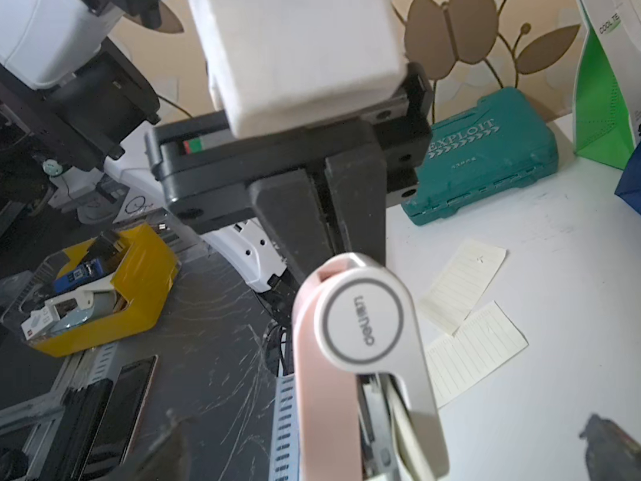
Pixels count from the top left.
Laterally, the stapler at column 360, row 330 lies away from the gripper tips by 0.006 metres to the left.
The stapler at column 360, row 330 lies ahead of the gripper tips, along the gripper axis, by 0.028 metres.
